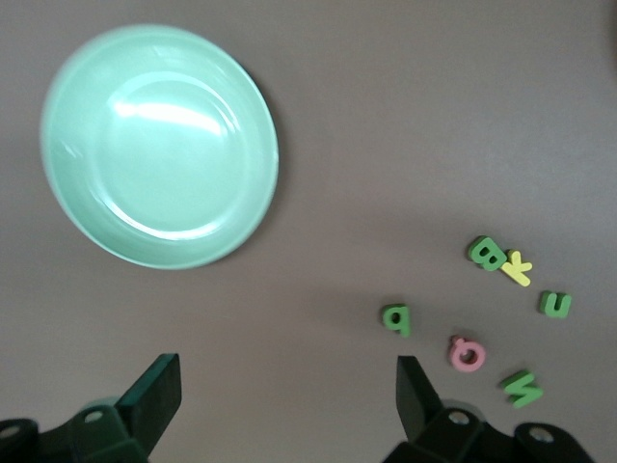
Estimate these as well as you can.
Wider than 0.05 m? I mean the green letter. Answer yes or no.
no
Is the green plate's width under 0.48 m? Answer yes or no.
yes
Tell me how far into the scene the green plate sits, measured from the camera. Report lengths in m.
The green plate has a depth from the camera of 0.336 m.
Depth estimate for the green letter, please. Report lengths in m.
The image puts the green letter at a depth of 0.370 m.
